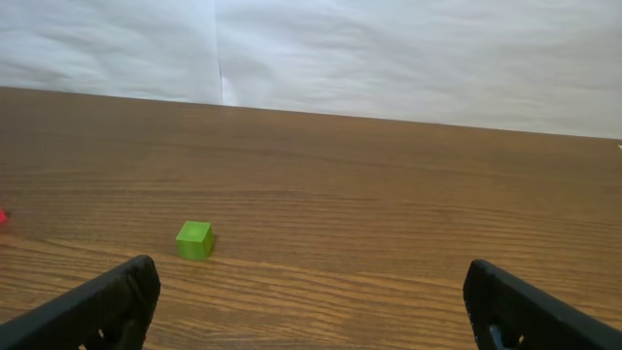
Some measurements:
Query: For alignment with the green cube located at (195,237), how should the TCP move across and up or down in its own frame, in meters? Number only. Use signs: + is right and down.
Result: (-0.114, 0.124)
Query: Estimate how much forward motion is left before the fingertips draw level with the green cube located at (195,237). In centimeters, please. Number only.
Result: 17.0
